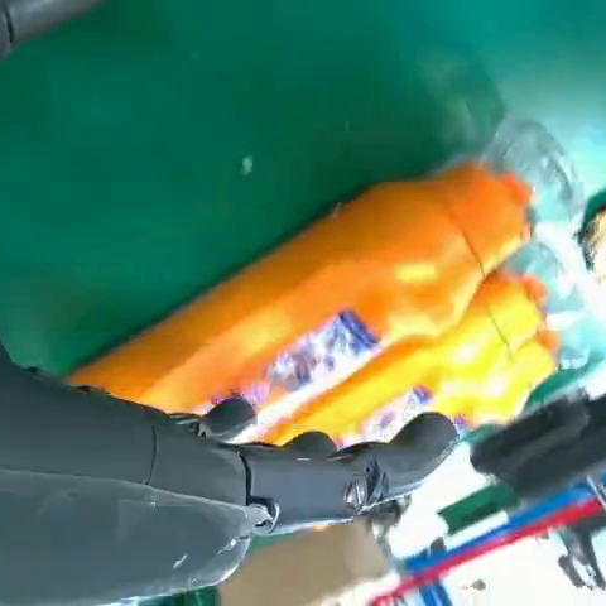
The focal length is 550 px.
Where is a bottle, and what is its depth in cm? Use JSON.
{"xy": [365, 284], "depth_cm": 25.2}
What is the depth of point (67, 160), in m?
0.201
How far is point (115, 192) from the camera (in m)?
0.221
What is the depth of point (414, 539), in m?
1.044
